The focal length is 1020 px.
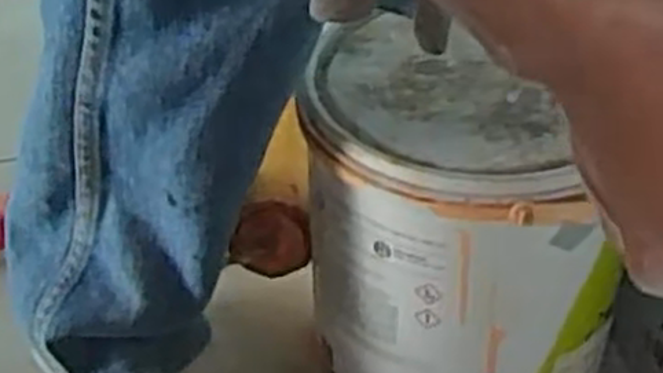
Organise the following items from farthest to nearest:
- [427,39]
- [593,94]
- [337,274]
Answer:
1. [337,274]
2. [427,39]
3. [593,94]

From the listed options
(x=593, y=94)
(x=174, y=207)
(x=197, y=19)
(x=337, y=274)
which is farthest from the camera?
(x=337, y=274)

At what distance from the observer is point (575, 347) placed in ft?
1.752

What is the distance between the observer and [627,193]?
0.304m

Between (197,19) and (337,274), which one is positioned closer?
(197,19)

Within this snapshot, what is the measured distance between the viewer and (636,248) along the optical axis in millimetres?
311

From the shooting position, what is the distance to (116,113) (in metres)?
0.464

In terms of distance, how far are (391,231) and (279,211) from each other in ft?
0.408

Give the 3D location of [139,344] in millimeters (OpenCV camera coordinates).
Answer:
(-101, 84, 534)

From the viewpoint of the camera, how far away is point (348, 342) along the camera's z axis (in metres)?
0.556

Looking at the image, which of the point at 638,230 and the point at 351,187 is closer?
the point at 638,230

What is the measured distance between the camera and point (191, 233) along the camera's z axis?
0.490 m

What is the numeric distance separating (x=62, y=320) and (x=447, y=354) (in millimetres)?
197

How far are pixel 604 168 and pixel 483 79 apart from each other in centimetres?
20.3

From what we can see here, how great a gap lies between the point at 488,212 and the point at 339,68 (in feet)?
0.384

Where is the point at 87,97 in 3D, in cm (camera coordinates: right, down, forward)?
(-11.1, -4.1, 46.3)

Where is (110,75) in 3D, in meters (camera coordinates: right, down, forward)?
(-0.098, -0.049, 0.452)

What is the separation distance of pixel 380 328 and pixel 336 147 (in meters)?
0.108

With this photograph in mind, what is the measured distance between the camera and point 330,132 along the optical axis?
48.0 centimetres

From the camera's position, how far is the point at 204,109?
17.67 inches

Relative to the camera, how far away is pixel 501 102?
49.4 centimetres

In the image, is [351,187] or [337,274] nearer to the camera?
[351,187]

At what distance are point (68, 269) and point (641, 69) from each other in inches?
13.49
